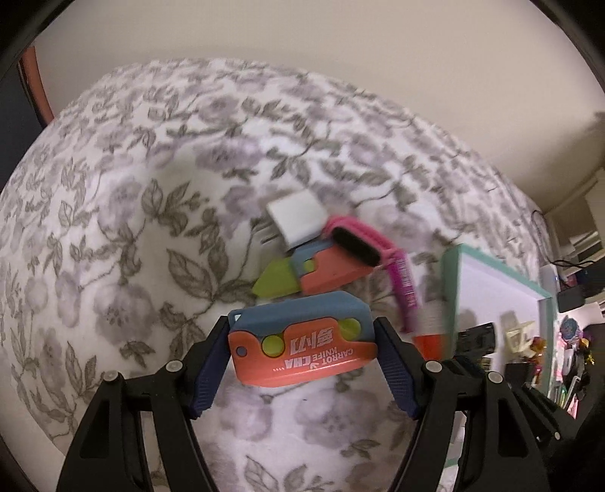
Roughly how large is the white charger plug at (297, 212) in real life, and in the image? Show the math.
True size ~ 4.3 cm
Endpoints: (287, 195), (312, 238)
Apparent size = sqrt((312 - 287)**2 + (238 - 195)**2) = 50 px
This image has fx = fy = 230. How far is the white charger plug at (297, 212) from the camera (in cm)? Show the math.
Depth = focal length * true size / apparent size = 230 * 4.3 / 50 = 19.8 cm
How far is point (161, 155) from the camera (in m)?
0.217
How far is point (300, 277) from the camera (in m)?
0.177
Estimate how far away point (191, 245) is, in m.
0.189
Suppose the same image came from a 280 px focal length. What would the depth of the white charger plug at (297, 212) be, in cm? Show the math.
Depth = focal length * true size / apparent size = 280 * 4.3 / 50 = 24.1 cm
